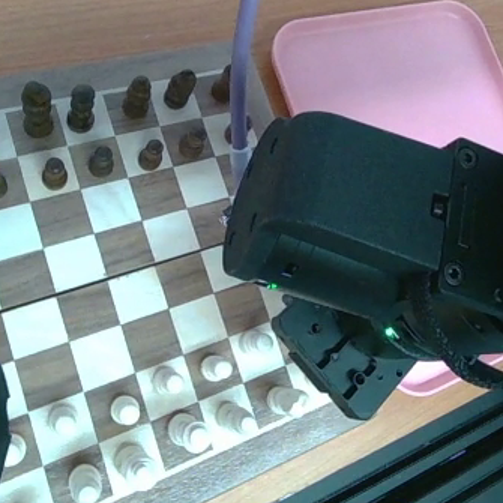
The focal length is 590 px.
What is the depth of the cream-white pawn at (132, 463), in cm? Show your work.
True size ~ 2.8 cm
Edges: (119, 450), (154, 485)
Apparent size = sqrt((154 - 119)**2 + (485 - 450)**2) = 49 px
Depth = focal length * true size / apparent size = 590 * 2.8 / 49 = 33.7 cm
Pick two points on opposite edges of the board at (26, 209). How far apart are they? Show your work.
True size ~ 14.3 cm
Edges: (6, 77), (41, 299)
Apparent size = sqrt((41 - 6)**2 + (299 - 77)**2) = 225 px
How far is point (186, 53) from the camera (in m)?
0.42
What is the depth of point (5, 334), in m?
0.33
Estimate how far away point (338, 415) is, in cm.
38.8
